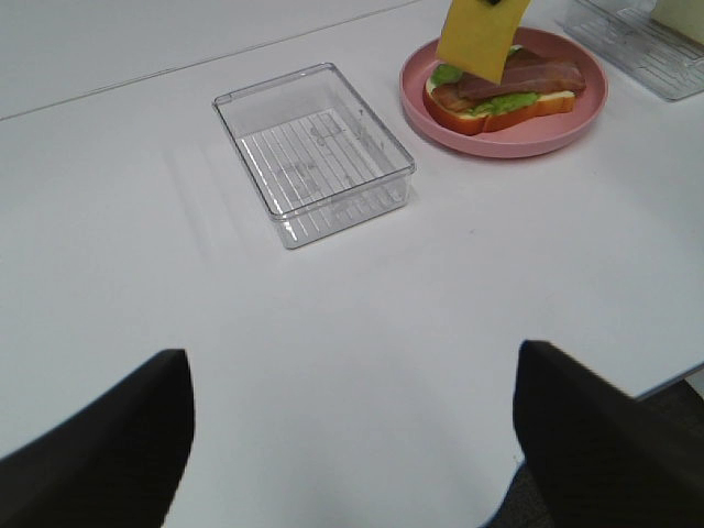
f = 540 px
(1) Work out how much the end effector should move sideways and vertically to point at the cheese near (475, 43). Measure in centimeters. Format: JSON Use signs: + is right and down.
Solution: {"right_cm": 12.1, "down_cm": -6.3}
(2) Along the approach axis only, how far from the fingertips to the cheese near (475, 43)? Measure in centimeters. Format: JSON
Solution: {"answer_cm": 42.6}
